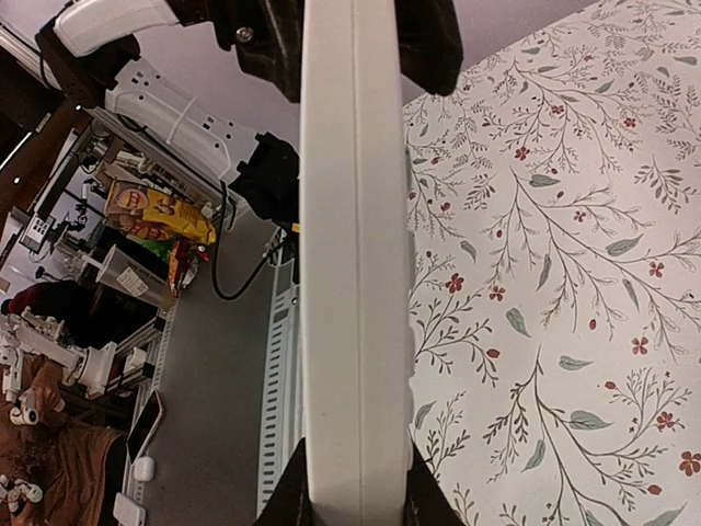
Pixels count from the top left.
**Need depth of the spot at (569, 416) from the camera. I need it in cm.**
21.9

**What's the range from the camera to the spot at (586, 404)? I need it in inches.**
8.5

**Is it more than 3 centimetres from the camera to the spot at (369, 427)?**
Yes

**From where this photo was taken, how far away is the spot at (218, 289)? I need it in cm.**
64.1

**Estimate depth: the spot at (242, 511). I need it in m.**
0.356

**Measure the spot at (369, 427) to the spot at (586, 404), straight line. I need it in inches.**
9.2

